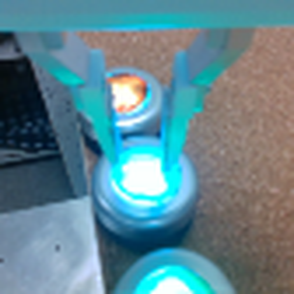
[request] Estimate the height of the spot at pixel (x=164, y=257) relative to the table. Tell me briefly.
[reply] Measured up from the table, the spot at pixel (x=164, y=257) is at 0.037m.
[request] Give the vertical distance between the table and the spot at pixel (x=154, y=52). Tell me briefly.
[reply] Measured up from the table, the spot at pixel (x=154, y=52) is at 0.000m.
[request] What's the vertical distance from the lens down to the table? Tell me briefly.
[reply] The lens's height over the table is 0.235m.
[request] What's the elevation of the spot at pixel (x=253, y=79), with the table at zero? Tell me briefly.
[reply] The spot at pixel (x=253, y=79) is 0.000m above the table.
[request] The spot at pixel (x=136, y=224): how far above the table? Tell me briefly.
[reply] The spot at pixel (x=136, y=224) is 0.032m above the table.
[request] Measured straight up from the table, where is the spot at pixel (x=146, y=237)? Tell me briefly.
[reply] The spot at pixel (x=146, y=237) is 0.021m above the table.
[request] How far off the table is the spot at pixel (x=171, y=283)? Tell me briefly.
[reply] The spot at pixel (x=171, y=283) is 0.040m above the table.
